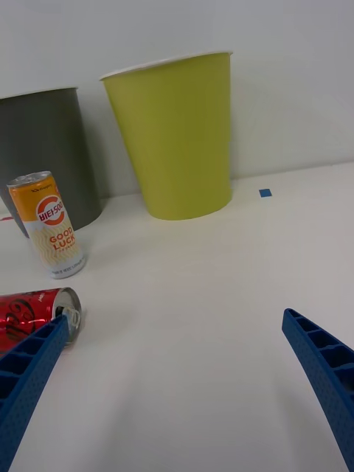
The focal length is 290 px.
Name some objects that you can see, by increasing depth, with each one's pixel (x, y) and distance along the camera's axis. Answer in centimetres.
- red soda can: [21, 314], 25.5 cm
- orange and white can: [36, 197], 33.5 cm
- yellow-green bin: [172, 116], 39.9 cm
- dark gray bin: [40, 130], 43.6 cm
- blue square sticker: [264, 192], 52.5 cm

